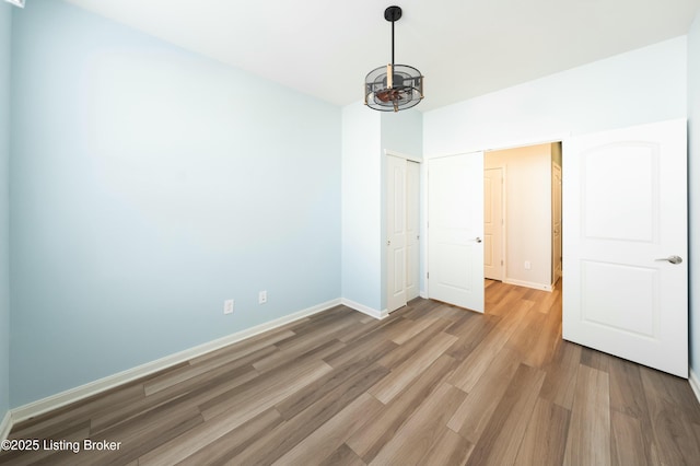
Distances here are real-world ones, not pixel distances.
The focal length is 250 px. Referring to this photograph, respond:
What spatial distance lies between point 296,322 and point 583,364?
283 cm

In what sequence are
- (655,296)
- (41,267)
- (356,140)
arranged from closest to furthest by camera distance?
(41,267) → (655,296) → (356,140)

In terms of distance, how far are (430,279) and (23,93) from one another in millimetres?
4303

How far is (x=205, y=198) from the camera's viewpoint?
236 cm

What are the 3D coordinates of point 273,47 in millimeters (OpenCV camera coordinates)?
(-675, -1647, 2238)

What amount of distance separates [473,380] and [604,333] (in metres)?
1.46

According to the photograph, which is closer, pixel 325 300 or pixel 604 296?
pixel 604 296

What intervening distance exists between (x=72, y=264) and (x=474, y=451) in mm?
2882

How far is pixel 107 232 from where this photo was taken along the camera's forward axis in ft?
6.28

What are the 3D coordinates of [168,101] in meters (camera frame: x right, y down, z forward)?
(-1.55, -1.13, 2.16)

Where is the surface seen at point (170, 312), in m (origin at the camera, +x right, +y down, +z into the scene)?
(-1.58, 0.69, 2.21)

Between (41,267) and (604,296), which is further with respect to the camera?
(604,296)

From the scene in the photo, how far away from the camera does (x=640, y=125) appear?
217 cm

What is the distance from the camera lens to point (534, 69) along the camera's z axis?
2572 millimetres

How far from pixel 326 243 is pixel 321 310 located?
2.93ft

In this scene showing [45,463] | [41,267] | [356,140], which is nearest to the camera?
[45,463]

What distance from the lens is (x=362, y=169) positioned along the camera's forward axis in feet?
10.9

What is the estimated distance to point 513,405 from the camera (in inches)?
68.7

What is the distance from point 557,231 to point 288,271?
4873 millimetres

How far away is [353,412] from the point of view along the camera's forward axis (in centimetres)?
170

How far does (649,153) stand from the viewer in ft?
6.96

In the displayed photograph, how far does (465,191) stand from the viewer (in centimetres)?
339

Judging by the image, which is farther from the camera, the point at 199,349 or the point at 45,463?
the point at 199,349
